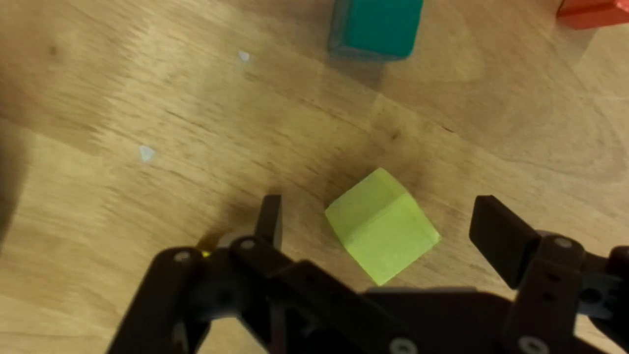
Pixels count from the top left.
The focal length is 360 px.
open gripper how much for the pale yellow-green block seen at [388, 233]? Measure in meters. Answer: 0.034
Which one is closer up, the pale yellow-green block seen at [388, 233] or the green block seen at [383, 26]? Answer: green block
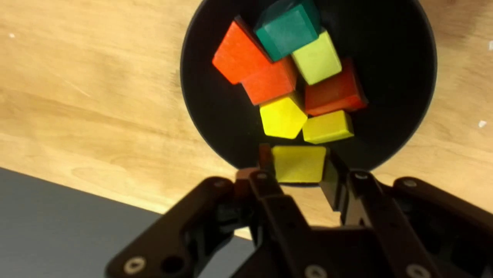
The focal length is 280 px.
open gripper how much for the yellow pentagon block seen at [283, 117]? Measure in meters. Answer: 0.037
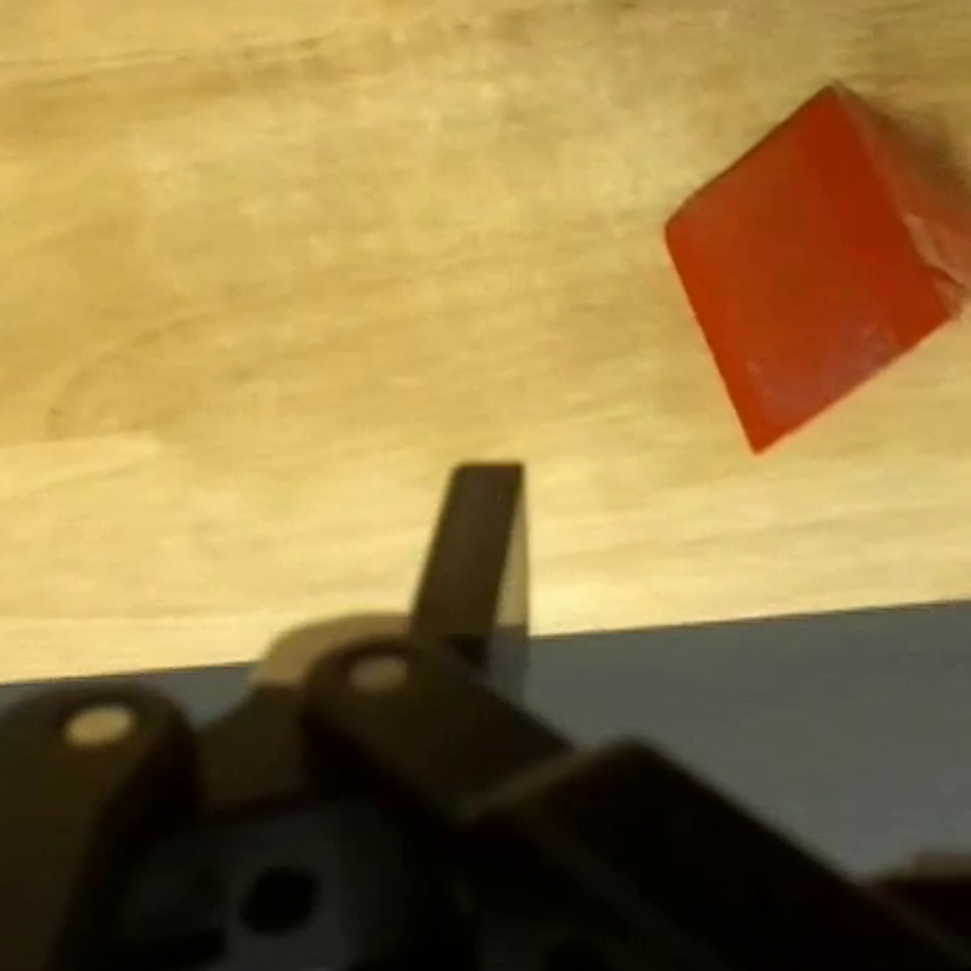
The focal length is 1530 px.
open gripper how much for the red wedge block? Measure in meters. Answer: 0.049
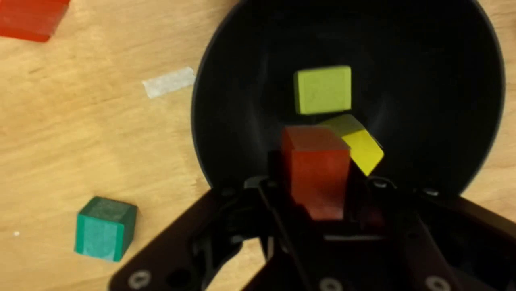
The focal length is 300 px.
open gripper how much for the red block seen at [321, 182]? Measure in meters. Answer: 0.030
